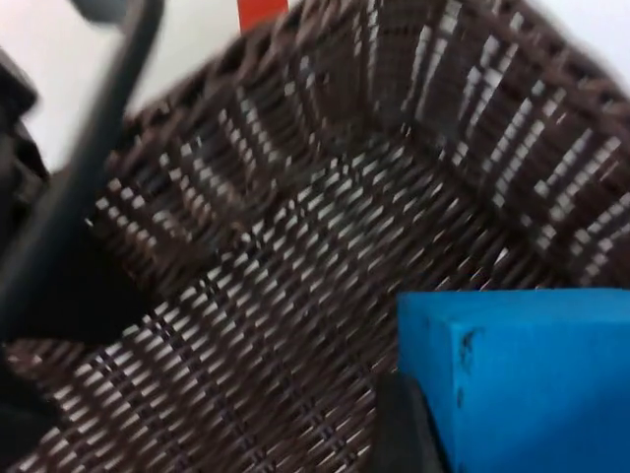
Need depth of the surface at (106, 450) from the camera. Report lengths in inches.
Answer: 9.5 in
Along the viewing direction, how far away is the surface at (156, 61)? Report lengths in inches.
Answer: 14.2 in
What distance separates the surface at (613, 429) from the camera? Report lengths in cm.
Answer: 8.4 cm
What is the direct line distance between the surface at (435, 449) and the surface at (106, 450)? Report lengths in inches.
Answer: 7.6 in
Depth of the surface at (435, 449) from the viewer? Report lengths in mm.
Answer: 84 mm
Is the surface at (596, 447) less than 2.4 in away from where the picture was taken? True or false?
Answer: False
